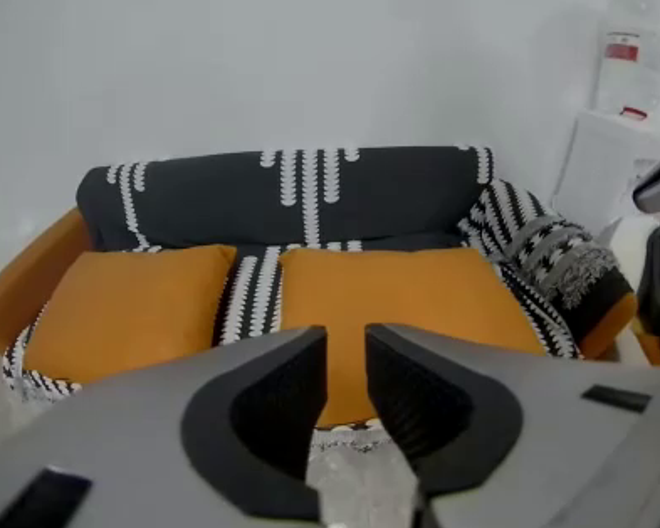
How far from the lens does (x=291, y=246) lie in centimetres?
81.1

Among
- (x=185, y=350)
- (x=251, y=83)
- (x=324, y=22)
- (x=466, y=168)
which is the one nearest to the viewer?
(x=185, y=350)

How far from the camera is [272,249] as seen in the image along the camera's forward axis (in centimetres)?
80.4

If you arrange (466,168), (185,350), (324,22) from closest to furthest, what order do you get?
(185,350) < (324,22) < (466,168)

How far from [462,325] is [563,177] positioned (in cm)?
90.6

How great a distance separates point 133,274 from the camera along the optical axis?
20.32 inches

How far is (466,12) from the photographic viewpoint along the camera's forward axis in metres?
0.446

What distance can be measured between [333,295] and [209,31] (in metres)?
0.769

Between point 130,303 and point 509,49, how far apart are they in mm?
1243

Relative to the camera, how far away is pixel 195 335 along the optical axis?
443 millimetres

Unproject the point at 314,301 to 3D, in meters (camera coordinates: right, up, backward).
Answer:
(-0.026, -0.067, -0.456)

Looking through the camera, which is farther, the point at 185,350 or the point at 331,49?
the point at 331,49

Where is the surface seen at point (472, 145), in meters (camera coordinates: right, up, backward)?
(0.486, 0.377, -0.715)

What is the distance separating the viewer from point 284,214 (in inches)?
29.90

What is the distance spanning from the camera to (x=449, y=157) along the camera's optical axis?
2.322 feet

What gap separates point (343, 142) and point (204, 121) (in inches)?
17.54

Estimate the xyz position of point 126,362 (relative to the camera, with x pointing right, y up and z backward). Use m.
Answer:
(-0.353, -0.192, -0.384)

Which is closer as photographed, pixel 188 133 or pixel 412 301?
pixel 412 301

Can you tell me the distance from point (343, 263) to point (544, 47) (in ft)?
3.227

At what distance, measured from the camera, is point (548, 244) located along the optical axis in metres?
0.511

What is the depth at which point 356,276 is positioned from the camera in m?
0.505

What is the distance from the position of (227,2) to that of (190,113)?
349 millimetres

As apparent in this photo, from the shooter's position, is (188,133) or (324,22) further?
(188,133)
